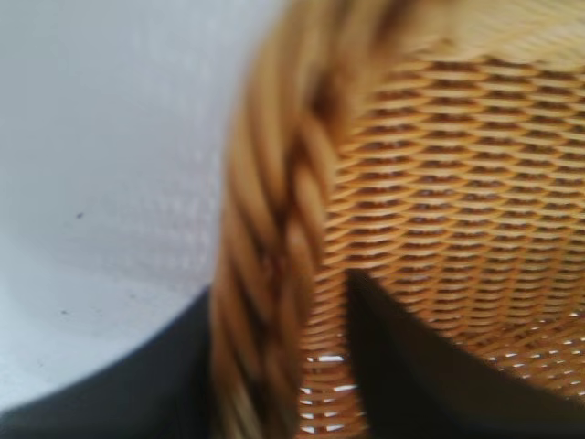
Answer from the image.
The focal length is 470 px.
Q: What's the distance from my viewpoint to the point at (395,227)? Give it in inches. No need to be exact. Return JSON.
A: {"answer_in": 7}
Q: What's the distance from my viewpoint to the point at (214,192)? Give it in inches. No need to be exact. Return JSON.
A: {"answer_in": 6}
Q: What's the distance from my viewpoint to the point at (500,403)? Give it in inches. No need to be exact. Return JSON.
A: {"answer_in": 2}
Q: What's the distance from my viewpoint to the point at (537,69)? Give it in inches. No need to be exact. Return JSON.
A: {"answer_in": 6}
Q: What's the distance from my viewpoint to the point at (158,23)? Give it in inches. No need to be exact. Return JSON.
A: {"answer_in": 5}
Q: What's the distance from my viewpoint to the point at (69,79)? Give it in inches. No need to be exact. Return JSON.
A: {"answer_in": 5}
